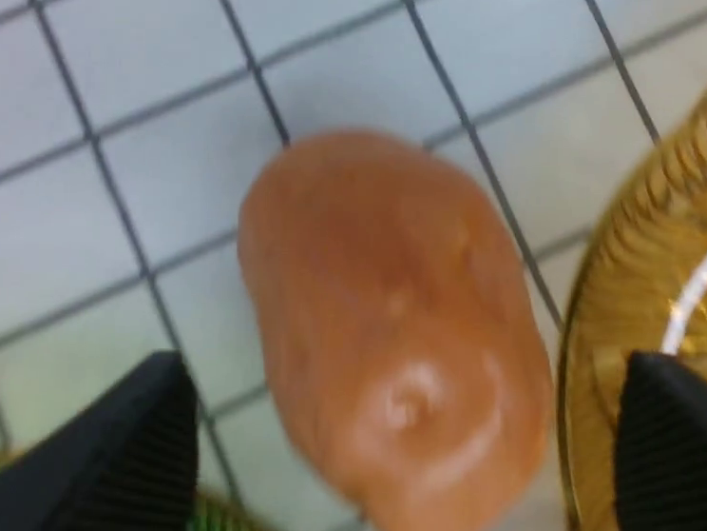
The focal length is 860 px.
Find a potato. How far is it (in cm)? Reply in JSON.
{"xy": [389, 322], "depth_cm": 17.2}
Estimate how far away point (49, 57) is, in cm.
23.6
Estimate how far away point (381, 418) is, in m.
0.173
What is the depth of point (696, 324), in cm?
22.9
